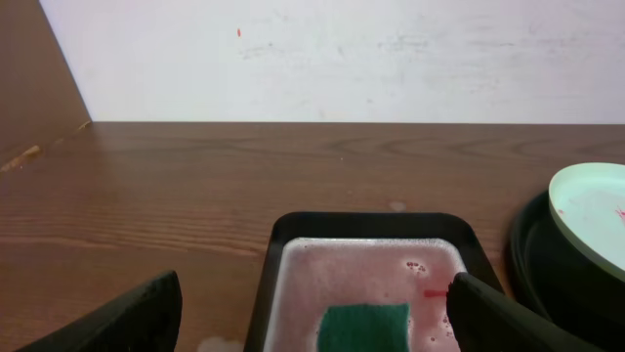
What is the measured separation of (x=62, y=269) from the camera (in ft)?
1.073

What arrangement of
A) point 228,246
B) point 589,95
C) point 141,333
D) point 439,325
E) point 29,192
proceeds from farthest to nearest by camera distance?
point 589,95 → point 29,192 → point 228,246 → point 439,325 → point 141,333

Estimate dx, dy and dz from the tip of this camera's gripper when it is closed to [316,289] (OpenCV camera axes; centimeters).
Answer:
(0.3, 6.7, 18.7)

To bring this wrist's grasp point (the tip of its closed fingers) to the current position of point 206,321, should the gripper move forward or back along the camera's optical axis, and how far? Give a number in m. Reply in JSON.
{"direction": "forward", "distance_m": 0.174}

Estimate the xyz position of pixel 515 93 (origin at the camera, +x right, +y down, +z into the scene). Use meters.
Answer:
(0.352, -0.146, 0.553)

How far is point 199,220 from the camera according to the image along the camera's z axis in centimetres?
38.6

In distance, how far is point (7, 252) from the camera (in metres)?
0.352

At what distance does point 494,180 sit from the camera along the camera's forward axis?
428 mm

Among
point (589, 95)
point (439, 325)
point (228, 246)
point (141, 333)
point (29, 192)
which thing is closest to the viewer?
point (141, 333)

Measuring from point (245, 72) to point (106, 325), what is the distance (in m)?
0.577

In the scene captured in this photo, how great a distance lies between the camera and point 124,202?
1.388 feet

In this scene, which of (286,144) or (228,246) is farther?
(286,144)

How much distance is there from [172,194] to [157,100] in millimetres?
298

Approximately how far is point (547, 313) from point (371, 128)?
402 millimetres

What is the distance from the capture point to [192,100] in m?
0.631

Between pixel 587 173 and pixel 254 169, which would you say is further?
pixel 254 169

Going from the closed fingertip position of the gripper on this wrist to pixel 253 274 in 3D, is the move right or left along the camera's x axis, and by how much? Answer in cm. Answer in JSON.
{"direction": "left", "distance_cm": 5.9}

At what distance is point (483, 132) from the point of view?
557 mm

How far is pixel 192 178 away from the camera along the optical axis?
46.9cm

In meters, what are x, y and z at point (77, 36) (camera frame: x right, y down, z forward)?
(-0.445, -0.262, 0.588)

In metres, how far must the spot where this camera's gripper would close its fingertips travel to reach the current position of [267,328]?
0.181

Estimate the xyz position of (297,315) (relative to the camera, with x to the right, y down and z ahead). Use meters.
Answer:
(-0.014, 0.115, 0.262)

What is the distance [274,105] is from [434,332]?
0.485 metres

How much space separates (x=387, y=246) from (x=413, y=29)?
14.87 inches

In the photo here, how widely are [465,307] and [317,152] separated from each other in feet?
1.453

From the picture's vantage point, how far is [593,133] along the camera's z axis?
1.748ft

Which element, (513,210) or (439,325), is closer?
(439,325)
